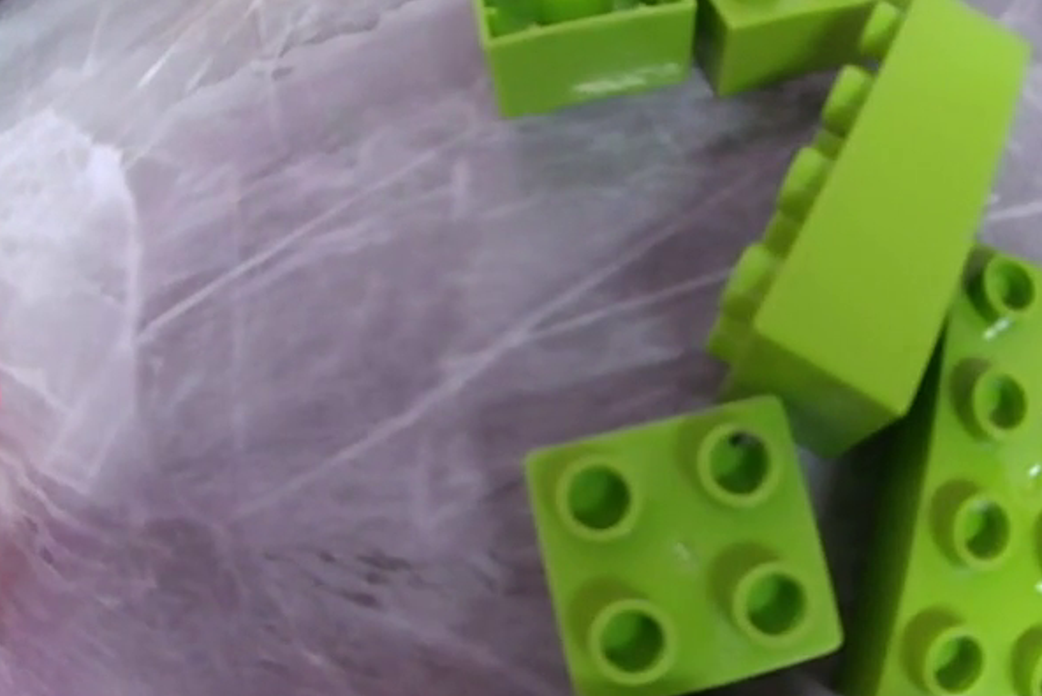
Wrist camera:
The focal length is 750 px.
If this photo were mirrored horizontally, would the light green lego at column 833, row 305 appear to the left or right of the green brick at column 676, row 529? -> Left.
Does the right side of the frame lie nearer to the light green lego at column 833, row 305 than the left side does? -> Yes.
